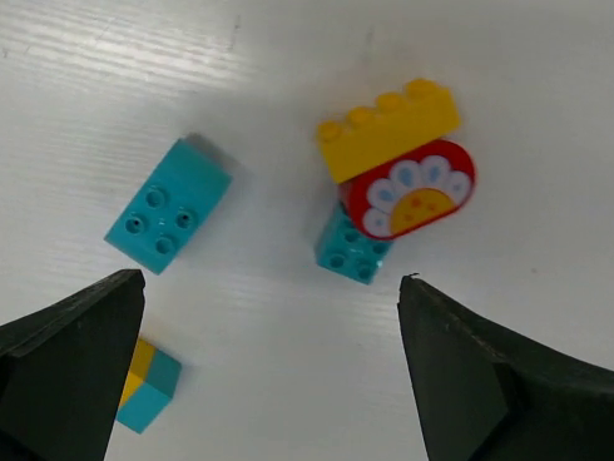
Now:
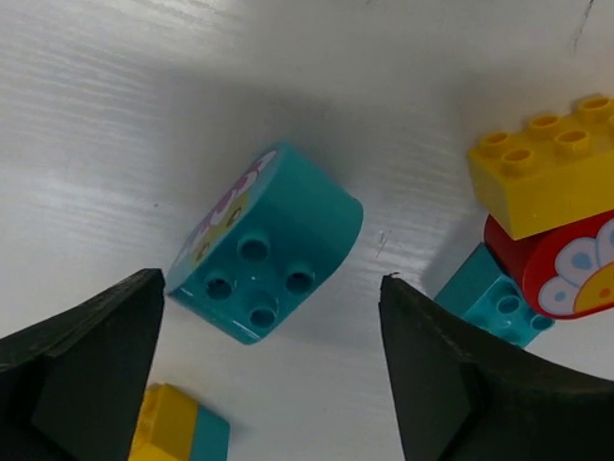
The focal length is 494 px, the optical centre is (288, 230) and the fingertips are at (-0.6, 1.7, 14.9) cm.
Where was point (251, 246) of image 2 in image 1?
[152, 197]
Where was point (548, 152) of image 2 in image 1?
[345, 124]
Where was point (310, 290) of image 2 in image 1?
[194, 225]
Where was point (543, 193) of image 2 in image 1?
[345, 150]
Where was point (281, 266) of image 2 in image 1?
[173, 210]
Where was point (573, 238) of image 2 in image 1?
[374, 180]
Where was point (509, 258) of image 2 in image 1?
[345, 203]
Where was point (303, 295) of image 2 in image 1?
[190, 229]
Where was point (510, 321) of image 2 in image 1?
[358, 249]
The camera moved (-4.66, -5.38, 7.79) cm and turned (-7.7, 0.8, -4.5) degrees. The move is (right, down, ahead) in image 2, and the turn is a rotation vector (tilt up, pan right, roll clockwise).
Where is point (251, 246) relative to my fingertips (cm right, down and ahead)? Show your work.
In image 1: (152, 197)
Lens distortion: small
Without the rotation = (152, 197) rotated by (7.7, -0.8, 4.5) degrees = (148, 118)
Parallax in y = 118 - 246 = -128 px
Pixels from centre = 118 - 230 = -112 px
Depth = (focal length · move down - pixels from centre · move ahead) / parallax = (494 · (-5.38) - (-112) · 7.79) / (-128) = (-2657.72 - (-872.48)) / (-128) = -1785.24 / (-128) = 13.9 cm
Right of the camera = (x - centre x) · depth / focal length = (251 - 288) · 13.9 / 494 = -1.0 cm
Down from the camera = (y - centre y) · depth / focal length = (246 - 230) · 13.9 / 494 = 0.5 cm
Offset = (right, down, depth) - fingertips = (-1.0, 0.5, 13.9) - (-0.6, 1.7, 14.9) = (-0.4, -1.2, -1.0) cm
Between the fingers? maybe
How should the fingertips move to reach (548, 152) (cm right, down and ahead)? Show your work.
In image 1: (345, 124)
Lens distortion: small
Without the rotation = (345, 124) rotated by (7.7, -0.8, 4.5) degrees = (351, 57)
Parallax in x = 351 - 548 = -197 px
Pixels from centre = 351 - 288 = 63 px
Depth = (focal length · move right - pixels from centre · move ahead) / parallax = (494 · (-4.66) - 63 · 7.79) / (-197) = (-2302.04 - 490.77) / (-197) = -2792.81 / (-197) = 14.2 cm
Right of the camera = (x - centre x) · depth / focal length = (548 - 288) · 14.2 / 494 = 7.5 cm
Down from the camera = (y - centre y) · depth / focal length = (152 - 230) · 14.2 / 494 = -2.2 cm
Offset = (right, down, depth) - fingertips = (7.5, -2.2, 14.2) - (-0.6, 1.7, 14.9) = (8.1, -3.9, -0.7) cm
Between the fingers? no
